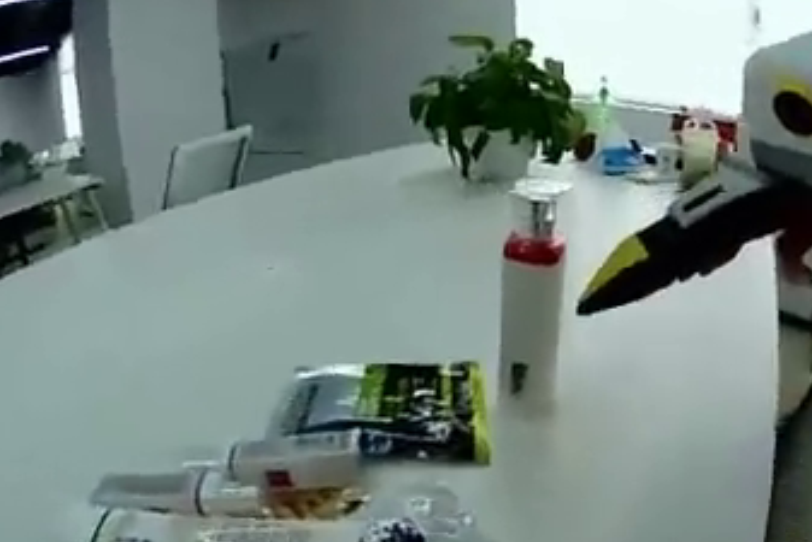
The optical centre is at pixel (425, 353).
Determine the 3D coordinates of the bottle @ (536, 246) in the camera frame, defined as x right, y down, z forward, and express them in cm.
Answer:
(7.3, -6.2, 31.8)
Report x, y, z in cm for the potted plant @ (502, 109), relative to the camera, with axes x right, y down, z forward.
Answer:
(16.2, -47.2, 94.5)
